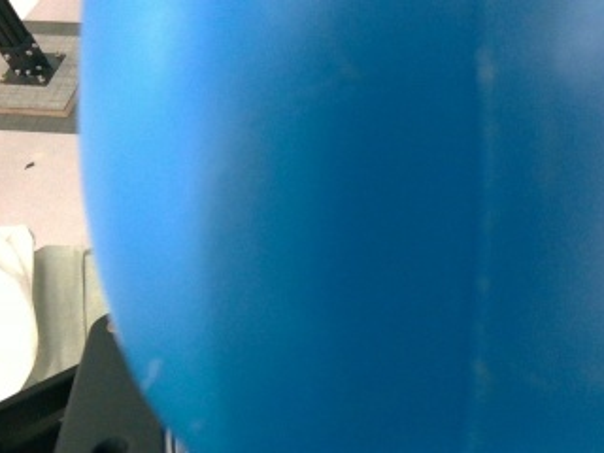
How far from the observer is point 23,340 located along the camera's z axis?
296mm

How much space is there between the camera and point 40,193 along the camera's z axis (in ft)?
1.308

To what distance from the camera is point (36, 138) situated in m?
0.438

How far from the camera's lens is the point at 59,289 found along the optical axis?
37.6cm

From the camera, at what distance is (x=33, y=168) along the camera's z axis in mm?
416

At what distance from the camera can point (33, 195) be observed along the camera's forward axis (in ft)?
1.307

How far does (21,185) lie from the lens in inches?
15.94

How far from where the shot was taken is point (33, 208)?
390 millimetres
